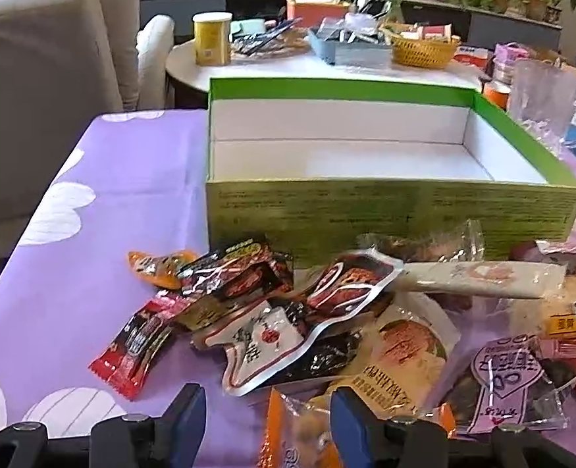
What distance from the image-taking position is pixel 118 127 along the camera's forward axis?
0.518 metres

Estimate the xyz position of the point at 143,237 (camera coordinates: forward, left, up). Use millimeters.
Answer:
(353, 106, -1)

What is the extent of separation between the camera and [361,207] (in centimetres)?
31.2

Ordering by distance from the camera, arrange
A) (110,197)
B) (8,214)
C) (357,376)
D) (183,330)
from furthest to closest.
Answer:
(8,214) > (110,197) > (183,330) > (357,376)

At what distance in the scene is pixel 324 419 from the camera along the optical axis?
0.649 feet

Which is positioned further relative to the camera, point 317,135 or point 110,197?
point 317,135

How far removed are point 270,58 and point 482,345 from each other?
3.204ft

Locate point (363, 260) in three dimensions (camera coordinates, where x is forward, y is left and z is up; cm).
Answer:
(26.9, -4.1, -1.4)

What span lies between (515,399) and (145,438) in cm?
19.6

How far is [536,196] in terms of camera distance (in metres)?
0.318

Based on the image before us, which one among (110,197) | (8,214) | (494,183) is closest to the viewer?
(494,183)

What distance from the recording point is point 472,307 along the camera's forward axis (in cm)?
29.9

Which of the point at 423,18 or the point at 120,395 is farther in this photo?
the point at 423,18

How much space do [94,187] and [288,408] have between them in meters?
0.288

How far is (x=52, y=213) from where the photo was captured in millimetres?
373

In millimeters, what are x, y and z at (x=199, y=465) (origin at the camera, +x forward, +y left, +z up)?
(207, 40, -106)

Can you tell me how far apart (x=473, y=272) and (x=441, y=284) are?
0.058 ft

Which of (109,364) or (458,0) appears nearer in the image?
(109,364)

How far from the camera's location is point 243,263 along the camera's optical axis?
284 mm

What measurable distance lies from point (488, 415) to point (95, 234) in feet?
0.966

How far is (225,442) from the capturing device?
8.61 inches

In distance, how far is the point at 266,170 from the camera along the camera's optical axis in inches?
17.53

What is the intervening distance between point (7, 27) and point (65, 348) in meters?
0.491
